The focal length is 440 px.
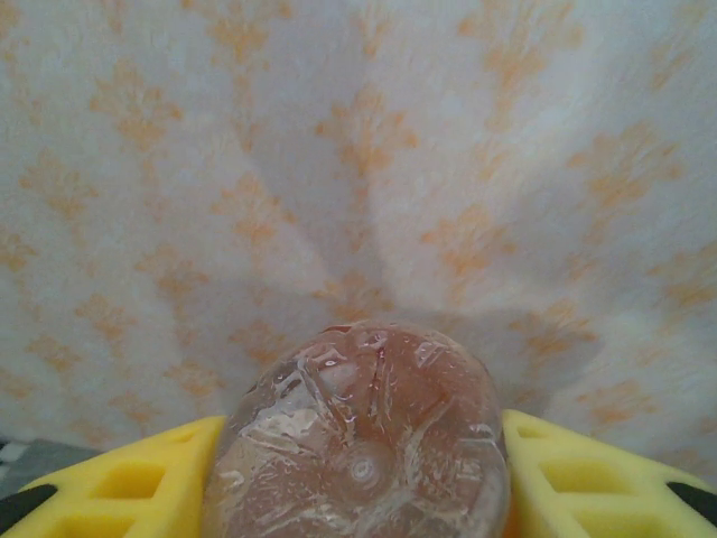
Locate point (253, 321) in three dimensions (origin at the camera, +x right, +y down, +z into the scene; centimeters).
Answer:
(-7.9, 4.1, 35.2)

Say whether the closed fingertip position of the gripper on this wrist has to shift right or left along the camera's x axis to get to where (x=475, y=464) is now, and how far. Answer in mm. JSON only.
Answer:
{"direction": "right", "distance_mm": 19}

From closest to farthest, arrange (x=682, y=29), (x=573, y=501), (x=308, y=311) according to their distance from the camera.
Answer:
(x=573, y=501)
(x=682, y=29)
(x=308, y=311)

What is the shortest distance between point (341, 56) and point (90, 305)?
29.9cm

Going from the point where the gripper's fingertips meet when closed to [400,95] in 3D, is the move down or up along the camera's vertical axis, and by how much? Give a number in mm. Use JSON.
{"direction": "up", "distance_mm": 128}

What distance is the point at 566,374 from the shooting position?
331 millimetres

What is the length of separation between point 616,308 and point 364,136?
0.201 m

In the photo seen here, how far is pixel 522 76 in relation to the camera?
0.727 ft

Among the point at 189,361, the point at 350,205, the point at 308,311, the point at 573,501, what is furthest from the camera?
the point at 189,361

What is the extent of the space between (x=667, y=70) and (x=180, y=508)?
10.38 inches

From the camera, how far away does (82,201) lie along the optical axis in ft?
1.026

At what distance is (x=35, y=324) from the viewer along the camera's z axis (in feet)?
1.317

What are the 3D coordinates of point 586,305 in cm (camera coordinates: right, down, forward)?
(15.6, 2.4, 29.3)

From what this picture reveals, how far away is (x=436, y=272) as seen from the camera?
0.978ft

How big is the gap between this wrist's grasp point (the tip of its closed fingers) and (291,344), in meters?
0.273

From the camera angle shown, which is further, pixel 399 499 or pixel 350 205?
pixel 350 205

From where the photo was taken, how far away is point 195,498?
73mm

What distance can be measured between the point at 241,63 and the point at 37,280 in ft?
0.889

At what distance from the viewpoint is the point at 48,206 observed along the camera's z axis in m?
0.321

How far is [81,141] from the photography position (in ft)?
0.935

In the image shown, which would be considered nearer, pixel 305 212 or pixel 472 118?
pixel 472 118

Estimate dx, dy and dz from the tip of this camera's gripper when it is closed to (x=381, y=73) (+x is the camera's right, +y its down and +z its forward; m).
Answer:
(0.014, -0.138, 0.138)

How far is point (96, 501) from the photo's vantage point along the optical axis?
65 millimetres

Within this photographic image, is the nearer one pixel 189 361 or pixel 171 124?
pixel 171 124

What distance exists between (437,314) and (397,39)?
181mm

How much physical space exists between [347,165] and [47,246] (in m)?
0.254

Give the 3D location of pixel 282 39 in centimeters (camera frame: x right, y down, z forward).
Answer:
(-3.7, -12.1, 23.0)
